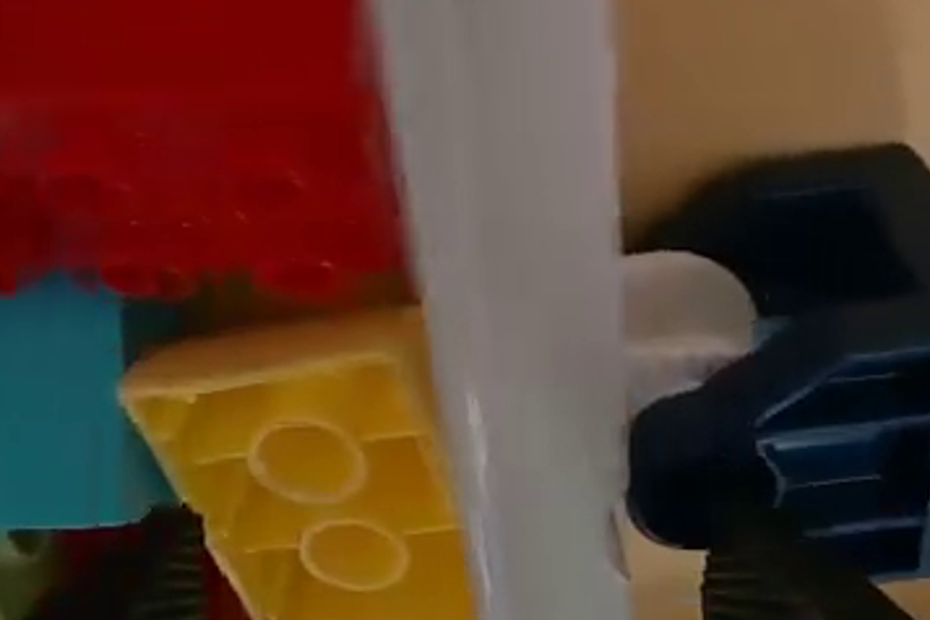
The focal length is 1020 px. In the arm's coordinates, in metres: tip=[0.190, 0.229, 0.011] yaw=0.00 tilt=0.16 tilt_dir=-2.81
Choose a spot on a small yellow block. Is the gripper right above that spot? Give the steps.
Small yellow block: pixel (316, 472)
Going straight down, the gripper lands at: (461, 544)
Error right in the image ≈ -0.017 m
Error up in the image ≈ -0.003 m
Image right, in the arm's axes = (cos(yaw), sin(yaw)) = (cos(0.00), sin(0.00)) = (1.000, 0.000)
Image up, in the arm's axes = (-sin(yaw), cos(yaw)) = (0.000, 1.000)
Move = error right · image right + error up · image up = -0.017 · (1.000, 0.000) + (-0.003) · (0.000, 1.000) = (-0.017, -0.003) m
Target = tip + move = (0.190, 0.229) + (-0.017, -0.003) = (0.173, 0.226) m
Length of the move = √((-0.017)² + (-0.003)²) = 0.017 m
Lined up (within 0.02 m)? 0.017 < 0.02, so yes
